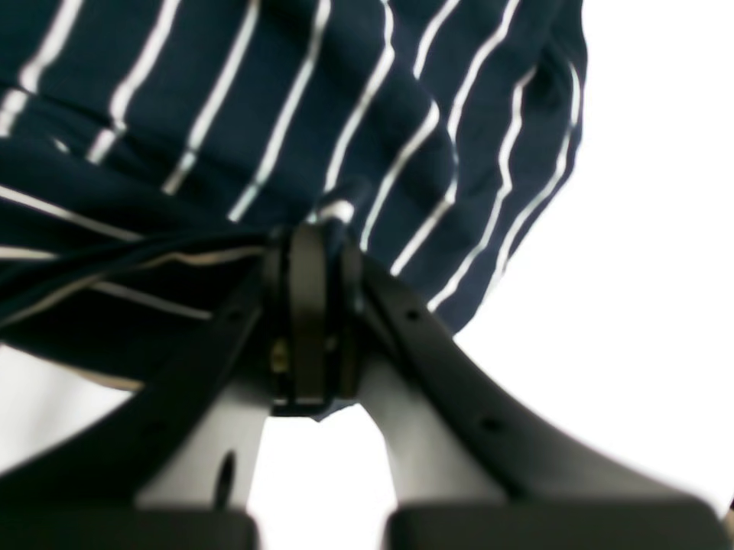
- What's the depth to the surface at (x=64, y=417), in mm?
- around 151 millimetres
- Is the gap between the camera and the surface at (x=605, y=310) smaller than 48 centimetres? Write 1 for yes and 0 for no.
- 1
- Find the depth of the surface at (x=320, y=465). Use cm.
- around 20.2 centimetres
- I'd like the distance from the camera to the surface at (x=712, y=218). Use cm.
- around 27.0 centimetres
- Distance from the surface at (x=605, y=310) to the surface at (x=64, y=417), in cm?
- around 27.5 centimetres
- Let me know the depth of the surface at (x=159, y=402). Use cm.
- around 5.8 centimetres
